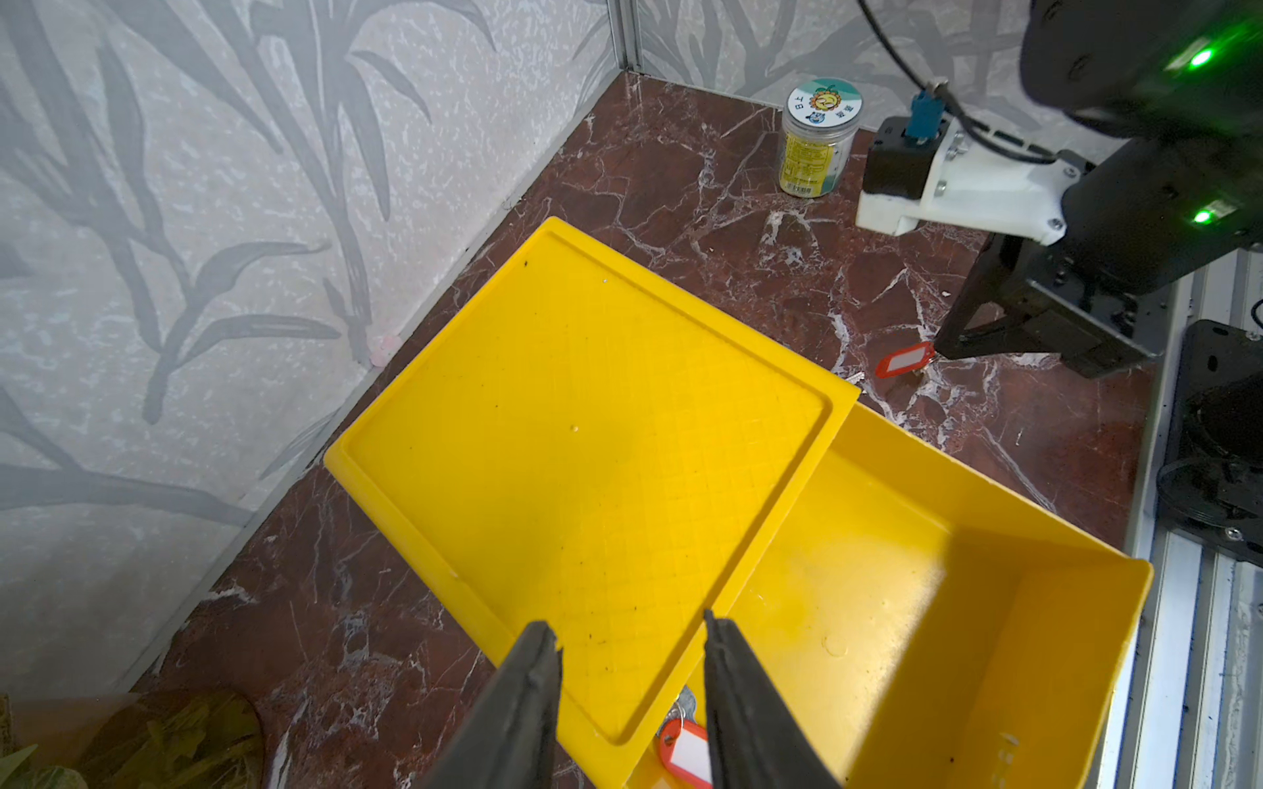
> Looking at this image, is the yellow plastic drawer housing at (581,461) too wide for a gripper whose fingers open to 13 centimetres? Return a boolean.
True
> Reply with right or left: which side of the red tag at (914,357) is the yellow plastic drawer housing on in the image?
left
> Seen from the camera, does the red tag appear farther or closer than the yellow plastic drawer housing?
farther
